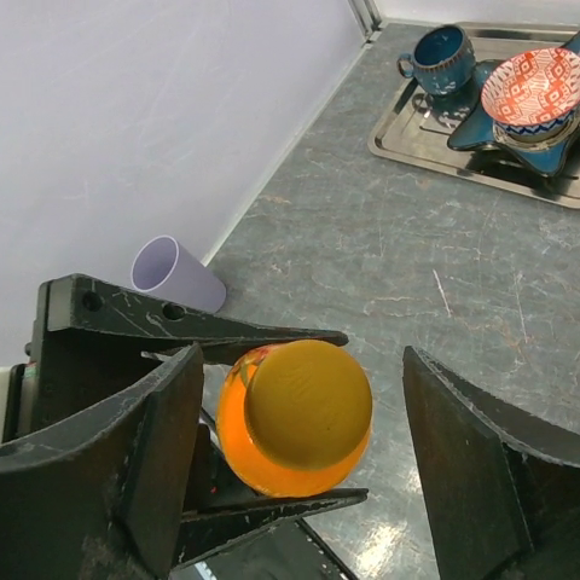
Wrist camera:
the bottle seen at (296, 401)_width (mm): 59
range to the bottle seen at (296, 401) (mm): 157
